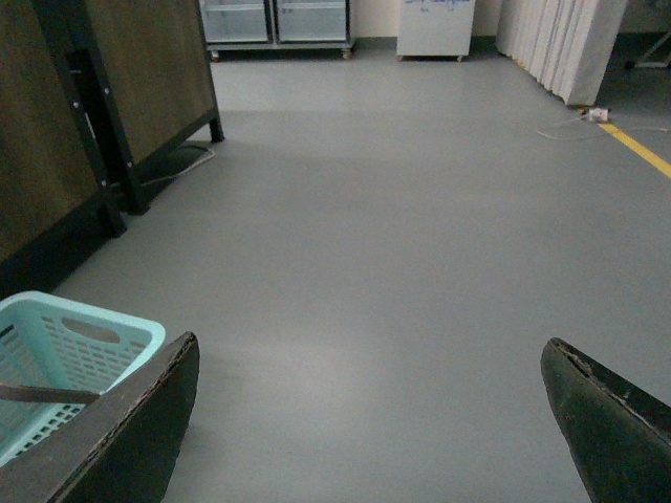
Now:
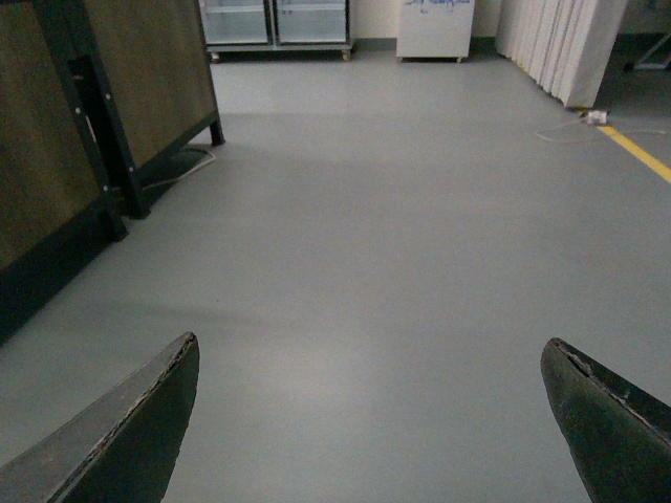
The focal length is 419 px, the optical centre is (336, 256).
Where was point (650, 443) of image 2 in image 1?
on the gripper
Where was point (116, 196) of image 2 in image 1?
[115, 192]
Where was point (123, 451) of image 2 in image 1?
on the gripper
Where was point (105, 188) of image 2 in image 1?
[103, 183]
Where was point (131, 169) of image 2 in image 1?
[130, 164]
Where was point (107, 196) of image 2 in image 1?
[105, 192]
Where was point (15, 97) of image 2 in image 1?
[12, 91]
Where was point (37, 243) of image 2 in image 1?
[34, 238]
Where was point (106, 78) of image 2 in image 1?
[104, 72]
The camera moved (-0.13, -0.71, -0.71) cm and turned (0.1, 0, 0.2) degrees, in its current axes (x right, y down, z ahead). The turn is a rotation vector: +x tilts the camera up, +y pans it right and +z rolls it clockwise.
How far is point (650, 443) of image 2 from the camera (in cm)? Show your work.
Same point in image 1: it moves with the camera, so can't triangulate
Estimated depth ~ 6.9 cm
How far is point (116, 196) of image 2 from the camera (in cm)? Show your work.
Same point in image 1: (115, 192)
Lens distortion: small
Corrected for the turn = (115, 192) rotated by (-0.1, 0, -0.2) degrees = (115, 194)
Parallax in y = 194 - 196 = -2 px, too small to triangulate
Estimated depth ~ 124.1 cm
